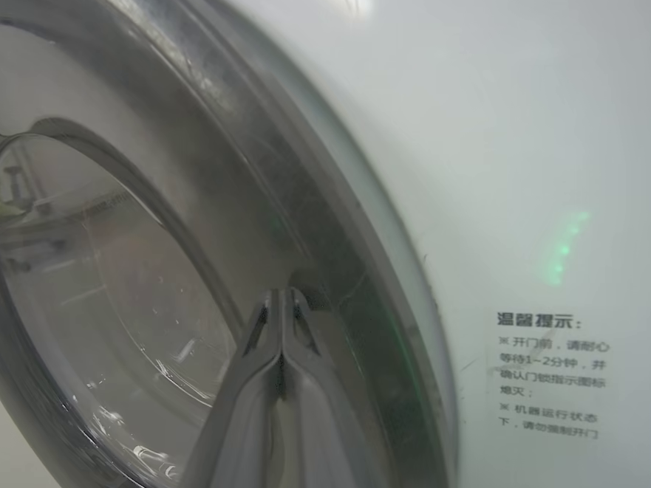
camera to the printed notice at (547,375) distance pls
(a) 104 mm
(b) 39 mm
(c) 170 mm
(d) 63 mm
a

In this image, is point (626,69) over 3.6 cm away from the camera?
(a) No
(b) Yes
b

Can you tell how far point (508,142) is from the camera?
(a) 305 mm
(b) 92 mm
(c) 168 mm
b

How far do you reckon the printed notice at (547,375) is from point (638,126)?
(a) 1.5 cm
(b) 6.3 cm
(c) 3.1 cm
b

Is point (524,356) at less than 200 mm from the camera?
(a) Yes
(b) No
a

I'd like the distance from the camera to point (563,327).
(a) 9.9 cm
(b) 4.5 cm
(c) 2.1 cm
a

